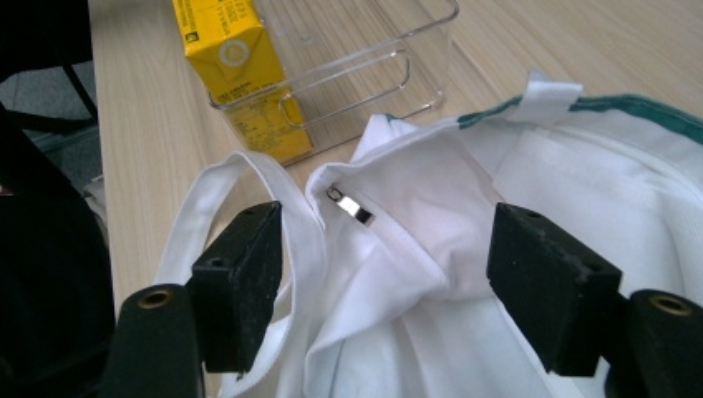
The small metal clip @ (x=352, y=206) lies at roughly 21.8 centimetres from the camera.
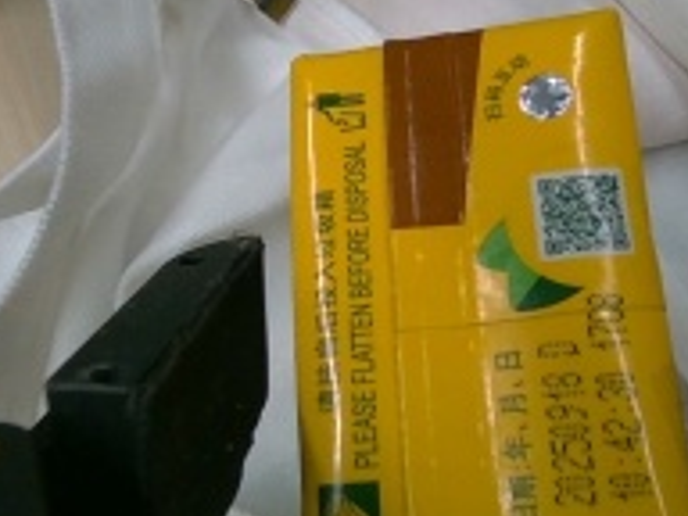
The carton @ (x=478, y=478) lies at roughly 7.7 centimetres from the camera.
